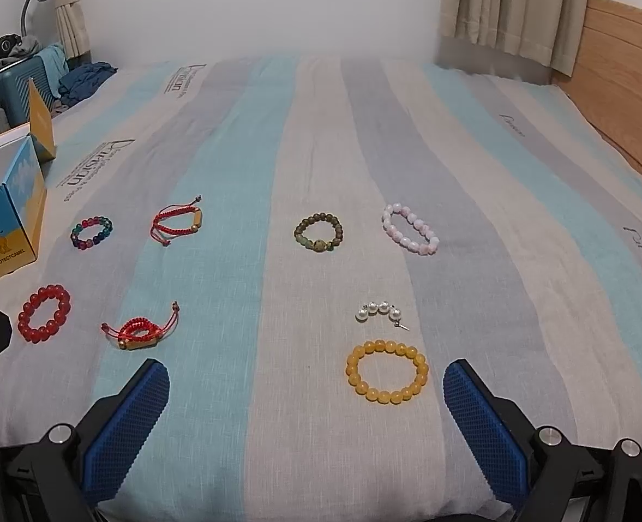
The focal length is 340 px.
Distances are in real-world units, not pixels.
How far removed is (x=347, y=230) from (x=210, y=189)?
210 millimetres

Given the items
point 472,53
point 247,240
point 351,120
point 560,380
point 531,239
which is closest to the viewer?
point 560,380

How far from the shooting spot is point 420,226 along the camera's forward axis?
0.401m

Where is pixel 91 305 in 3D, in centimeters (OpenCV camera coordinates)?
(-23.9, 4.5, 29.0)

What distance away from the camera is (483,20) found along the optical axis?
0.892m

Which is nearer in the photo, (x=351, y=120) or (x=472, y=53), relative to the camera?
(x=351, y=120)

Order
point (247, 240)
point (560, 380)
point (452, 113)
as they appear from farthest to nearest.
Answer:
point (452, 113)
point (247, 240)
point (560, 380)

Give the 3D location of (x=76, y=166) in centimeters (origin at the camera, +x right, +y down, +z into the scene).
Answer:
(-50.0, -19.9, 53.6)

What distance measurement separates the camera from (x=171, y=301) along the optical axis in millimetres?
306

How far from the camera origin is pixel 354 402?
24.7cm

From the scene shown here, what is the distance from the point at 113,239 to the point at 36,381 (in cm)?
20.4

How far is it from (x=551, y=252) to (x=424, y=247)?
20.6cm

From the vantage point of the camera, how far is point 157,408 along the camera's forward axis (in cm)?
9.3

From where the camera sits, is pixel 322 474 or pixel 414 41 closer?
pixel 322 474

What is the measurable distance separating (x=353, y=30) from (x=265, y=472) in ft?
4.460

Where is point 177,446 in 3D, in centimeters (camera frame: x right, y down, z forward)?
(-10.8, 14.0, 20.9)

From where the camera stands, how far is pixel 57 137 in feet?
2.231

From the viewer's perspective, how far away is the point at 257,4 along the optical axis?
0.973m

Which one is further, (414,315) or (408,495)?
(414,315)

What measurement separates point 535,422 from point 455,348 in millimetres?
108

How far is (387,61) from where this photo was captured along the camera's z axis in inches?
43.48

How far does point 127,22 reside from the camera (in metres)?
0.939

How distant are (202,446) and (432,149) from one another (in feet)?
2.024
